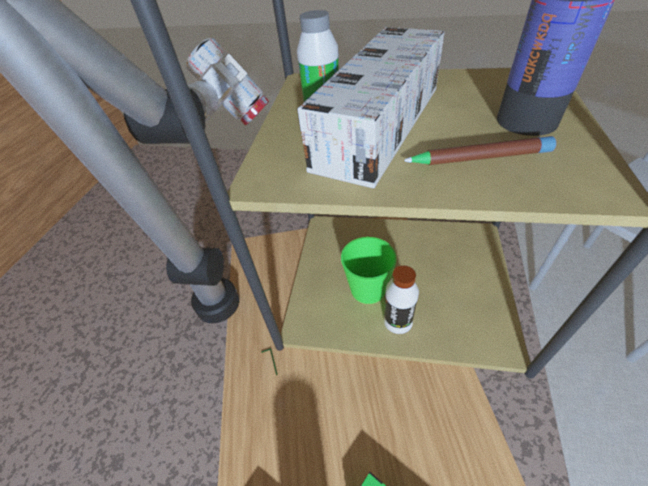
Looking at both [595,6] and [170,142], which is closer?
[595,6]

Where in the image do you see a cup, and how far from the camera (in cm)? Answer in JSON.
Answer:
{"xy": [368, 265], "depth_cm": 58.9}

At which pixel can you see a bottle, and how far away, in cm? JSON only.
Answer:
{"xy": [401, 300], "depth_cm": 46.7}

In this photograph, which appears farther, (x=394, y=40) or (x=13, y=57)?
(x=394, y=40)

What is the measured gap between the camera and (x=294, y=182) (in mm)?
334

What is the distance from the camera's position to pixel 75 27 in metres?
0.267

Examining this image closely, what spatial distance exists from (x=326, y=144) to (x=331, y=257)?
355 mm

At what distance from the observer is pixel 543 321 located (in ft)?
4.427

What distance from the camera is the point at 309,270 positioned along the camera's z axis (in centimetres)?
62.7

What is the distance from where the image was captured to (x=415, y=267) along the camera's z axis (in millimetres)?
611

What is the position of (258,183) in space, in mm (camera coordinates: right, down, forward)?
(-63, -58, 338)

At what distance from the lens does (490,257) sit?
611 mm

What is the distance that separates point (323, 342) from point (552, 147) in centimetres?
38.2

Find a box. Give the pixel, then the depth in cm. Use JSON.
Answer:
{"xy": [370, 105], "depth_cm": 28.6}

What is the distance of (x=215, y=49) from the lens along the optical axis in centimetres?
57.2

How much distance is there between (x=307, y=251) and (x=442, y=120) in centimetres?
35.1

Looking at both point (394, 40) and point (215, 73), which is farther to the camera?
point (215, 73)

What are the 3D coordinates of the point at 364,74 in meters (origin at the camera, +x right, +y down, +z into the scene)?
(0.038, -0.159, 0.329)

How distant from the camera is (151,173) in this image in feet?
2.956

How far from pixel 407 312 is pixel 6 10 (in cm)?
48.5

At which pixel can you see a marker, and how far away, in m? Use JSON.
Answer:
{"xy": [485, 151], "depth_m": 0.323}
